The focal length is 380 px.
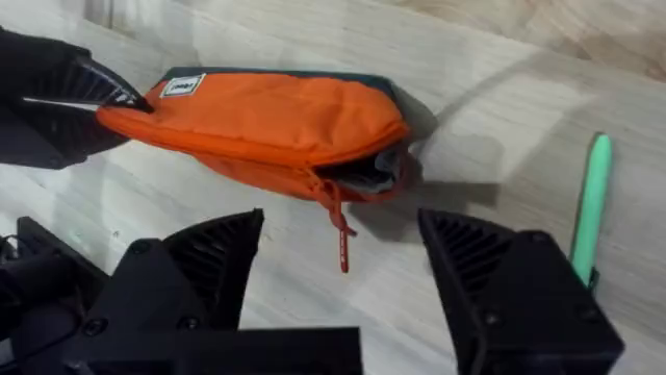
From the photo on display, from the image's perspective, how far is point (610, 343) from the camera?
0.099 m

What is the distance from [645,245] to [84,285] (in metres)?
0.566

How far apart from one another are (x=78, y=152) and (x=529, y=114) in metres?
0.305

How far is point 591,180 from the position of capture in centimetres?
22.2

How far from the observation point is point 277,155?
211mm

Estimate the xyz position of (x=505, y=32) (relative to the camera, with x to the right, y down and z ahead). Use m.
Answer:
(0.102, -0.091, 0.231)

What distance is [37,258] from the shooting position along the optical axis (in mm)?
467

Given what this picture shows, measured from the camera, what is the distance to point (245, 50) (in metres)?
0.314

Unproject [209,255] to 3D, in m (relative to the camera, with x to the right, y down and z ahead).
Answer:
(-0.050, 0.029, 0.148)

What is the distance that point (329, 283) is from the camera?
32.7 centimetres

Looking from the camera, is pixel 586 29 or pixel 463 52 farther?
pixel 463 52

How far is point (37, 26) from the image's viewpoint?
1.396 feet

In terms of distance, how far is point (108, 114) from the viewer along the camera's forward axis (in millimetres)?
260

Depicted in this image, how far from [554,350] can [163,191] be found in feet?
1.247

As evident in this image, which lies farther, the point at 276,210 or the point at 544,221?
the point at 276,210

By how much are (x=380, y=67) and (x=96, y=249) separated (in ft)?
1.381

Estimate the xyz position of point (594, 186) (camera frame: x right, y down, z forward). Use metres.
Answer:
(0.149, 0.003, 0.221)

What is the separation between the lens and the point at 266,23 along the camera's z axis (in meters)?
0.300

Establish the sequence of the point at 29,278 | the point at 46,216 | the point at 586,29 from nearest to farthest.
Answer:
the point at 586,29
the point at 29,278
the point at 46,216

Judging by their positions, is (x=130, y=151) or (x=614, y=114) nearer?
(x=614, y=114)

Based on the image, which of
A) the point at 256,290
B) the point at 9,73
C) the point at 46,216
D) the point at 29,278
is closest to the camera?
the point at 9,73

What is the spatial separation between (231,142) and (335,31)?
120 mm

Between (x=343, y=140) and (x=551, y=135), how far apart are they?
129 millimetres
